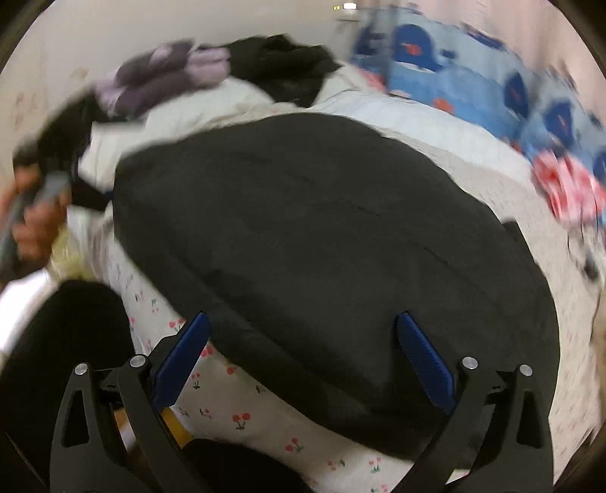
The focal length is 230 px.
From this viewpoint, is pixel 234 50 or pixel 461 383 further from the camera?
pixel 234 50

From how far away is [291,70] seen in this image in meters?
0.669

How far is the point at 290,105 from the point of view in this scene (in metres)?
0.719

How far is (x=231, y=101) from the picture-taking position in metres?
0.547

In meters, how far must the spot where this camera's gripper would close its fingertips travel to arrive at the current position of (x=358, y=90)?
1.028

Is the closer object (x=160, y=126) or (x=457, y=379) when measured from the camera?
(x=457, y=379)

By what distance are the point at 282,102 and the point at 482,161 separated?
0.724 m

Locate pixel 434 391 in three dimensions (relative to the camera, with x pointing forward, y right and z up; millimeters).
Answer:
(65, 50, -55)

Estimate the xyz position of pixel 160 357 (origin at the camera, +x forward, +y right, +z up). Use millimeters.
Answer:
(72, -55, -44)

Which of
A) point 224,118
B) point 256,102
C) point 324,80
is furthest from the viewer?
point 324,80

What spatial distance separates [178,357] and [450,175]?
603 mm

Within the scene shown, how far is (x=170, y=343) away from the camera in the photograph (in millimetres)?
81

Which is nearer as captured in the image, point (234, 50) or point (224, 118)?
point (224, 118)

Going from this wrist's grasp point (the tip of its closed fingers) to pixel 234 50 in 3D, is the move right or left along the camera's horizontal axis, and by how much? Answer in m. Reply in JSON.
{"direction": "left", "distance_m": 0.257}

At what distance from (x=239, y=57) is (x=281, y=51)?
193 mm

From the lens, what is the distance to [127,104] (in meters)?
0.325

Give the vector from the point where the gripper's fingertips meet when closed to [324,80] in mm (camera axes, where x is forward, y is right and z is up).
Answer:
(634, 90, 693)

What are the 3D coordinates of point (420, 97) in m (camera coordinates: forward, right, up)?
(0.822, 0.551, 0.684)

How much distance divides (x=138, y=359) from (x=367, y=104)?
3.090 feet

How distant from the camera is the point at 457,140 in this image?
2.012 ft

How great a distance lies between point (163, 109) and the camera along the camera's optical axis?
0.401 m

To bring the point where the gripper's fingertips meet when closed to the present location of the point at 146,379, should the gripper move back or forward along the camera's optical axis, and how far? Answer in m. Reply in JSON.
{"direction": "back", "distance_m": 0.070}

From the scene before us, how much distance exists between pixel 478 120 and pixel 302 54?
0.824 metres

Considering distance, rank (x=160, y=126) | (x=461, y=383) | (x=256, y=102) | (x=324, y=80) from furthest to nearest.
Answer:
(x=324, y=80), (x=256, y=102), (x=160, y=126), (x=461, y=383)

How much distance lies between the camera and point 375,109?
0.726 meters

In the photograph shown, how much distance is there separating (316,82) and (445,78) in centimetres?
61.0

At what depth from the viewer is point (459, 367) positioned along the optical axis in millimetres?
62
